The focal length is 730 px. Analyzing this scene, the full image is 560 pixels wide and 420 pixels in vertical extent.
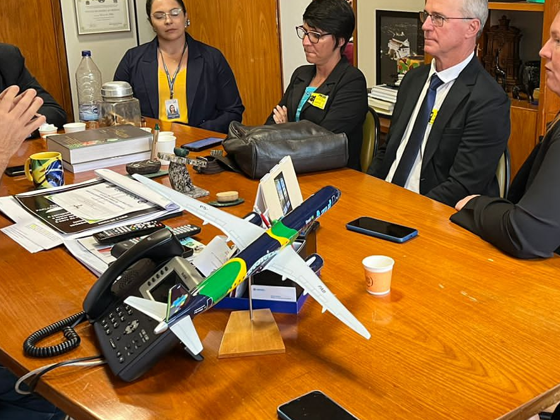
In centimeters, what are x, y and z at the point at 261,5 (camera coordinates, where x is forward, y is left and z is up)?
(506, 13, 142)

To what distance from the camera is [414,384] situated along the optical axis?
3.75 feet

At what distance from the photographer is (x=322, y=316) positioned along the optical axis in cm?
139

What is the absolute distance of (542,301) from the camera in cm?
140

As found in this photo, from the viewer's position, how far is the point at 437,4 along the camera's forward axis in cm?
257

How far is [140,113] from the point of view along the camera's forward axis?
3367mm

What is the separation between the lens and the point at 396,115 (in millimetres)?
2744

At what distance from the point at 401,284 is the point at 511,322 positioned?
25cm

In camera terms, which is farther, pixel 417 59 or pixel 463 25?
pixel 417 59

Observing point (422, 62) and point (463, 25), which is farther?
point (422, 62)

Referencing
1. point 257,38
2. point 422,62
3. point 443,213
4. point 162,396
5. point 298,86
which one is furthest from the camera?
point 257,38

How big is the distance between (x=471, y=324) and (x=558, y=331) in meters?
0.15

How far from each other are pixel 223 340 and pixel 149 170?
1.18 meters

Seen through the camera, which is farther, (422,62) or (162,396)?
(422,62)

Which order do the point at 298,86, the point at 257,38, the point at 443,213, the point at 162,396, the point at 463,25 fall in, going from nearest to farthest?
the point at 162,396
the point at 443,213
the point at 463,25
the point at 298,86
the point at 257,38

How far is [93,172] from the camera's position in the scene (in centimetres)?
245

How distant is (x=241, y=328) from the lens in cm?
133

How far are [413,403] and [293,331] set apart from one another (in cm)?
30

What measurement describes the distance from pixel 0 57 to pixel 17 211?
1.68 metres

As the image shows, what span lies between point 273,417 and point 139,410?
0.67 ft

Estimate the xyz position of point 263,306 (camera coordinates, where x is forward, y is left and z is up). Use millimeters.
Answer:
(1392, 29, -181)

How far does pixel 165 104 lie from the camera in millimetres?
3641

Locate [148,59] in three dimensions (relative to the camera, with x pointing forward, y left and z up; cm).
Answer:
(371, 66, 75)
